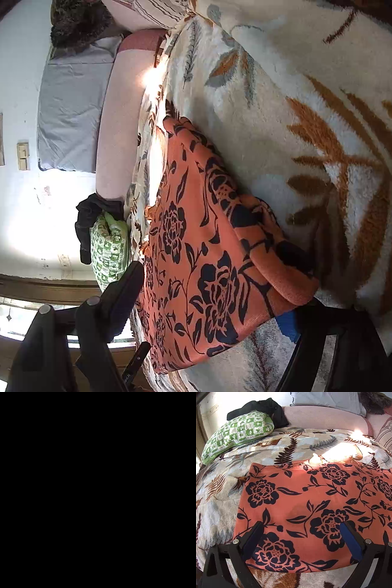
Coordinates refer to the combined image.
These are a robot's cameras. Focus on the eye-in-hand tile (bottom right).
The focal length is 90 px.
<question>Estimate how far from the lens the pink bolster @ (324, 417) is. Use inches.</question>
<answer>It's about 17.4 inches away.</answer>
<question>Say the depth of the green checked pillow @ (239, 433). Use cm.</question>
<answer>Close to 36.0 centimetres.</answer>
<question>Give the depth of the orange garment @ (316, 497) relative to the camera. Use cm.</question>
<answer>16.7 centimetres or so.</answer>
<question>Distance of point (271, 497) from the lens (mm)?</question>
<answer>Maybe 175 millimetres.</answer>
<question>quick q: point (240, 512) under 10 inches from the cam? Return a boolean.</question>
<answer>True</answer>
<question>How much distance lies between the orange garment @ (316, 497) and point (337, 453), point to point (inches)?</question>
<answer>Straight line: 9.8 inches.</answer>
